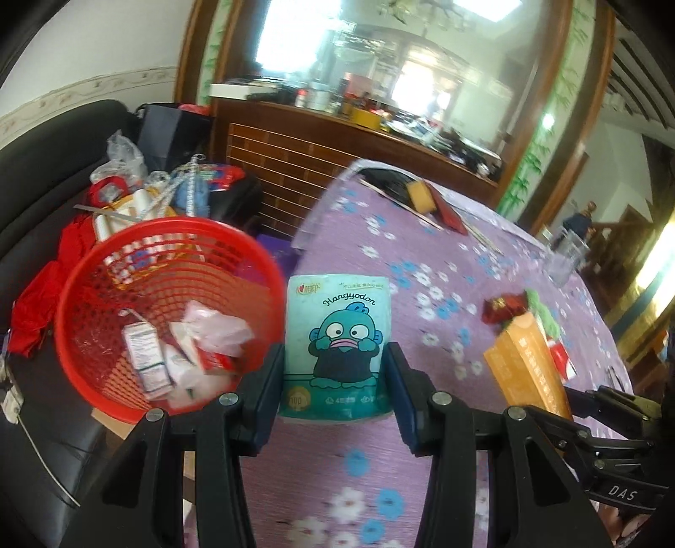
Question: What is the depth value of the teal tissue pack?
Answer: Depth: 11.2 centimetres.

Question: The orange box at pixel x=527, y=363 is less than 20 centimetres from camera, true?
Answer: Yes.

